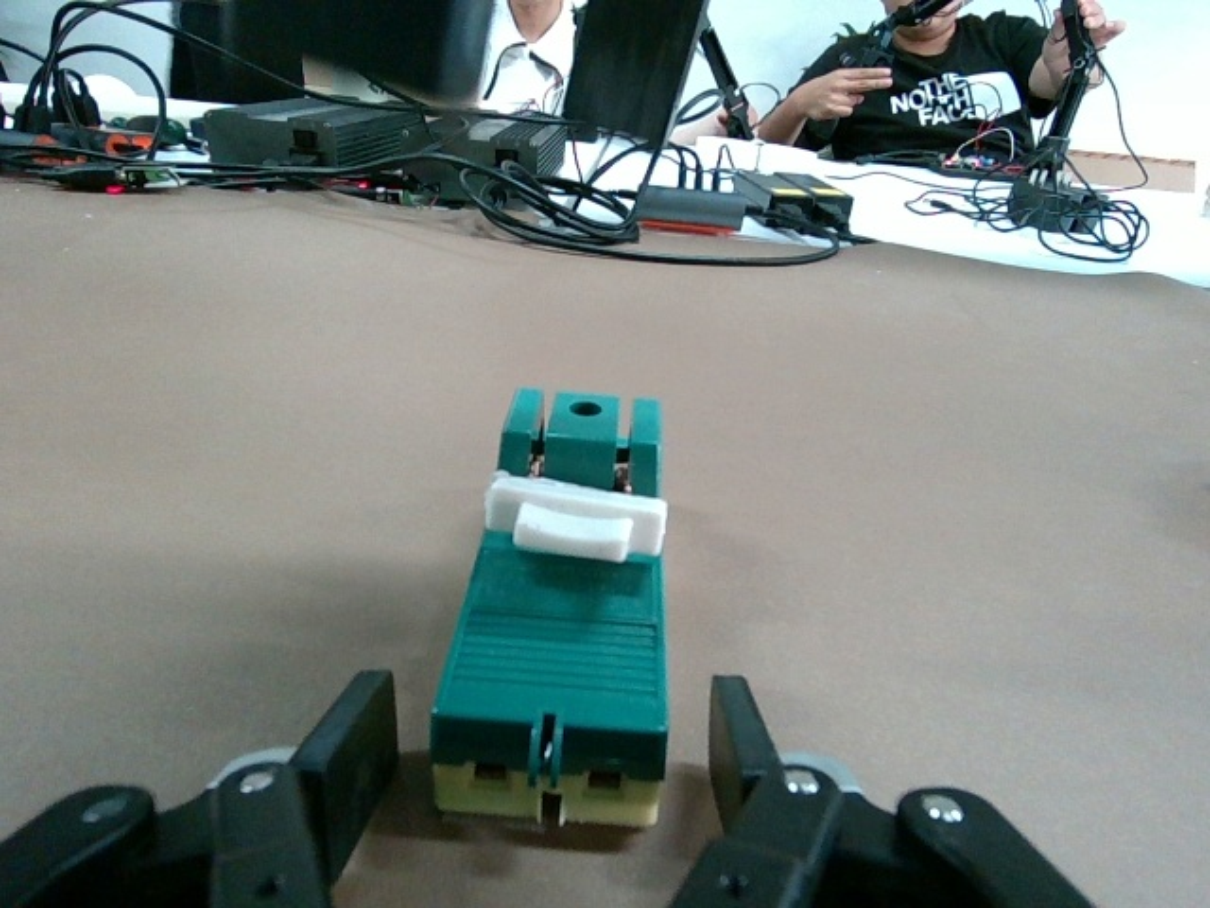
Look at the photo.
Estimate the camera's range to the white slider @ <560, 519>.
About 14.8 centimetres.
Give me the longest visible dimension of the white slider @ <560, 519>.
About 3.7 centimetres.
